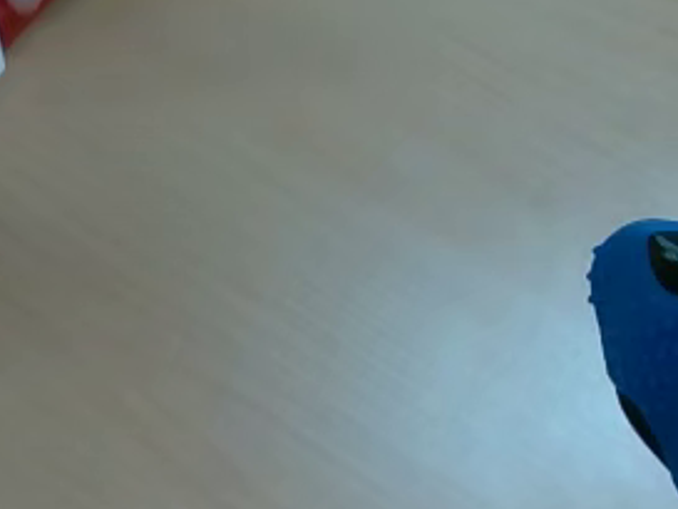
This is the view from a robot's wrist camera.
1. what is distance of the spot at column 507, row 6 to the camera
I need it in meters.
Around 0.367 meters.
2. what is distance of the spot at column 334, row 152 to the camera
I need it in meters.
Around 0.333 meters.
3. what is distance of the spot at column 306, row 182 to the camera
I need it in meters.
Around 0.327 meters.
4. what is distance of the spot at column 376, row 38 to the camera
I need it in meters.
Around 0.354 meters.
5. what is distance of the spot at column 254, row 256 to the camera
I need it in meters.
Around 0.314 meters.
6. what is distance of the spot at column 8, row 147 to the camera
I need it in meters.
Around 0.320 meters.
